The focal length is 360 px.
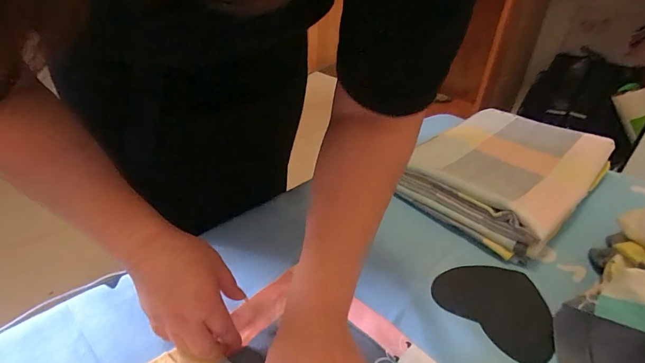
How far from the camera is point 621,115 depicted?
1.280 meters

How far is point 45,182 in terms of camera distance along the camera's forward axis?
29.4 cm

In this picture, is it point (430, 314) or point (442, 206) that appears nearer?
point (430, 314)

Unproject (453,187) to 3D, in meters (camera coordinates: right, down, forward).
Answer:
(0.198, 0.008, 0.547)

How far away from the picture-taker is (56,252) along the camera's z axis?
3.938 ft

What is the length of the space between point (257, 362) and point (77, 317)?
0.205m

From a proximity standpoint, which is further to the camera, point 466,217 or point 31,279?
point 31,279

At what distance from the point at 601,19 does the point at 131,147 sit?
159.9cm

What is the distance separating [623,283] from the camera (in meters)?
0.342

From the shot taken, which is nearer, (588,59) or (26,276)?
(26,276)

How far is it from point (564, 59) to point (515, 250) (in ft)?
4.453

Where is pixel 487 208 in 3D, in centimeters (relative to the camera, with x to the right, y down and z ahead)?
(23.4, 3.9, 51.4)

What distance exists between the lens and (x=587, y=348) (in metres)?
0.377

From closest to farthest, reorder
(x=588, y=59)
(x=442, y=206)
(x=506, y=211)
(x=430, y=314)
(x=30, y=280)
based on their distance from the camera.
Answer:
(x=430, y=314)
(x=506, y=211)
(x=442, y=206)
(x=30, y=280)
(x=588, y=59)

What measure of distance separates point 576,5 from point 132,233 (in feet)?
5.885

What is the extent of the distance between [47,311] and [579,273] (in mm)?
654

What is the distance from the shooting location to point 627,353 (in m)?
0.362

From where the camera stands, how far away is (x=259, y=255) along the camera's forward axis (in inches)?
19.24

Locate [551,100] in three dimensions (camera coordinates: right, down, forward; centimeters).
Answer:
(94.8, -33.4, 149.7)

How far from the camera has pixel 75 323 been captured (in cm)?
38.8

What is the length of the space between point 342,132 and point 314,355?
192mm

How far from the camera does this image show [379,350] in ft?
1.227

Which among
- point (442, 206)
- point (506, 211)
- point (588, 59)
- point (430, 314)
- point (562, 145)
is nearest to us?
point (430, 314)
